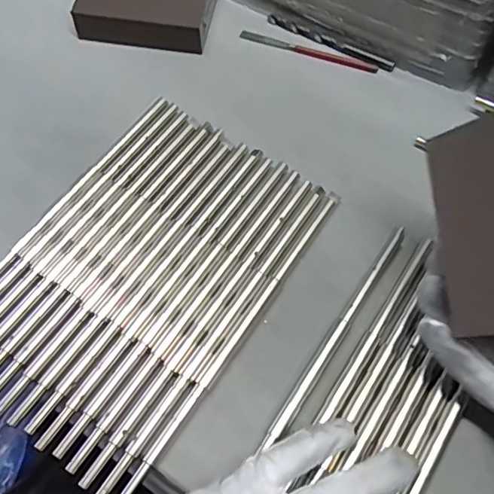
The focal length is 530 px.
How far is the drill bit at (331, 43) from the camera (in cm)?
40.2
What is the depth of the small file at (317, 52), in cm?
39.8
